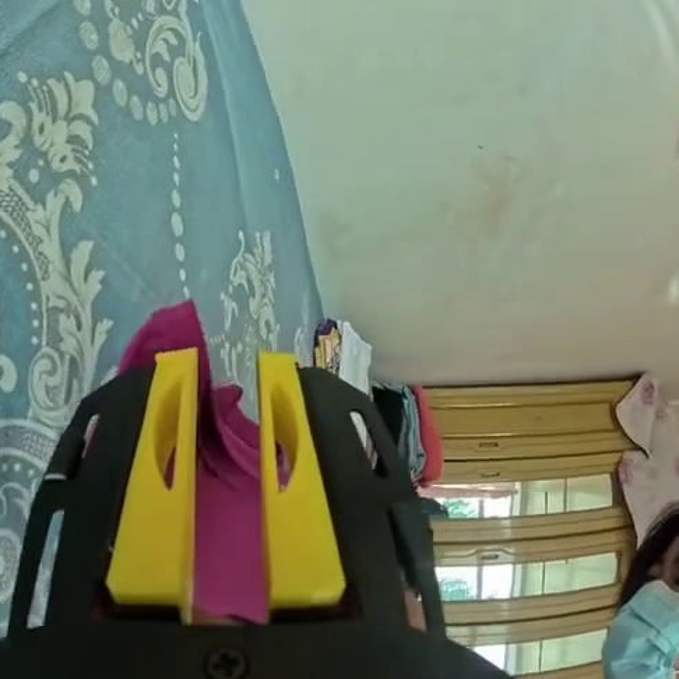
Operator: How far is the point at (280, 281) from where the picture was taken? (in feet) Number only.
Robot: 3.0
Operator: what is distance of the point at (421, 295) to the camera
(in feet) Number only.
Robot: 5.7
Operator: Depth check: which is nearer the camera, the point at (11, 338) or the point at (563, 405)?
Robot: point at (11, 338)
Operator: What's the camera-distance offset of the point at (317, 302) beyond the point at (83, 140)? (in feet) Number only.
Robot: 4.5
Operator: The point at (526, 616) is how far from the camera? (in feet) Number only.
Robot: 6.4
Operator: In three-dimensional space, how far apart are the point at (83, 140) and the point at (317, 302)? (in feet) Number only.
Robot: 4.5
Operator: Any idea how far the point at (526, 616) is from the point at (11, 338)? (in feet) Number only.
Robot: 9.2
